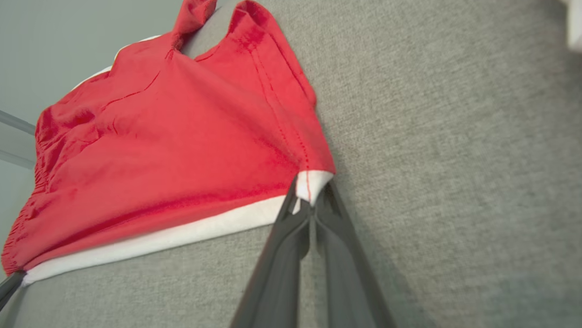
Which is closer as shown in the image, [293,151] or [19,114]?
[293,151]

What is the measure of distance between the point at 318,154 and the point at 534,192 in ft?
0.20

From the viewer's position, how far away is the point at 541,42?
0.08 metres

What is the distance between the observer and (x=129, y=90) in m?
0.23

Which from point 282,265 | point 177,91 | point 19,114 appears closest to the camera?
point 282,265

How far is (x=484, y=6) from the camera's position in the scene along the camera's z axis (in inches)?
3.58

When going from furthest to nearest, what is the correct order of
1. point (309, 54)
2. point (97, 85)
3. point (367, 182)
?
1. point (97, 85)
2. point (309, 54)
3. point (367, 182)

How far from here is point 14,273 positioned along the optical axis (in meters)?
0.21

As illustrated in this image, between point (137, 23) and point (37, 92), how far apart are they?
0.42 m

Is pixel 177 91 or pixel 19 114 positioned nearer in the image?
pixel 177 91

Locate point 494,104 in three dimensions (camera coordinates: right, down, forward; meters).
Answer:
(0.063, -0.018, 0.077)

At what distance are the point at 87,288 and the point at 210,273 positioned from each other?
110mm

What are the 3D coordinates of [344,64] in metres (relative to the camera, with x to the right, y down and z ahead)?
(0.024, -0.045, 0.118)

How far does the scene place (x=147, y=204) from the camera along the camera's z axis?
0.15 m

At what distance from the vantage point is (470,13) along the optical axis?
0.09 metres

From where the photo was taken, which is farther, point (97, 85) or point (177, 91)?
point (97, 85)

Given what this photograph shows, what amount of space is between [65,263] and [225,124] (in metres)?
0.16

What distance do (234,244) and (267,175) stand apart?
3.2 centimetres

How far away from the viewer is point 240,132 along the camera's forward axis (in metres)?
0.14

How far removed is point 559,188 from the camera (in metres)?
0.06

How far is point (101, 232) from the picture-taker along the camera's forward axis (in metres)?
0.17

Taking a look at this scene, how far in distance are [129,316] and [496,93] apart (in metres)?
0.18

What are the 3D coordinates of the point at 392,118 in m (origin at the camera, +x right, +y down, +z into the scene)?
(0.037, -0.016, 0.094)
